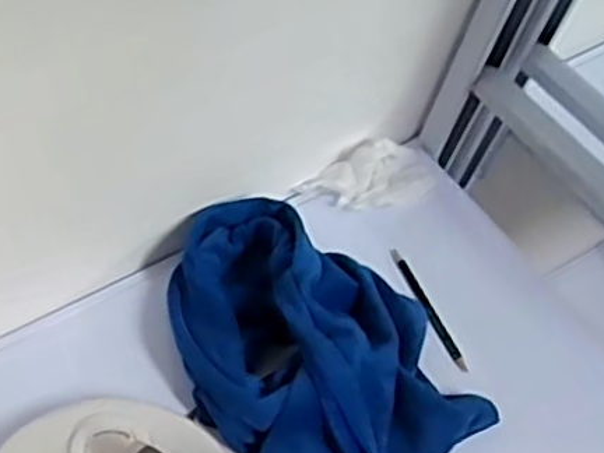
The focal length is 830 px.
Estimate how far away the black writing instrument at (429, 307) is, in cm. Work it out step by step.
Opposite edges: (392, 249), (466, 373)
Actual span: about 12.9 cm
Span in pixels = sqrt((466 - 392)^2 + (373 - 249)^2) = 144 px
Distance = focal length * actual span / span in pixels = 830 * 12.9 / 144 = 74.4 cm
